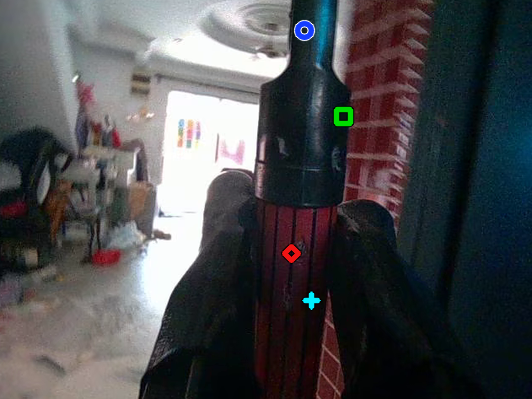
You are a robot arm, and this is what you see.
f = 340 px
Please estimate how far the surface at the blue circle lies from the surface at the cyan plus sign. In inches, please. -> 2.5 in.
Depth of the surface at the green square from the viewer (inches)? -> 3.1 in.
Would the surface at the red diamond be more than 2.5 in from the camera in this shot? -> Yes.
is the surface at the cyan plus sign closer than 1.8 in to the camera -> No.
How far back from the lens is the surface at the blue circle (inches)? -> 3.0 in.
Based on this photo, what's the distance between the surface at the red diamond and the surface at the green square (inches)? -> 1.4 in.
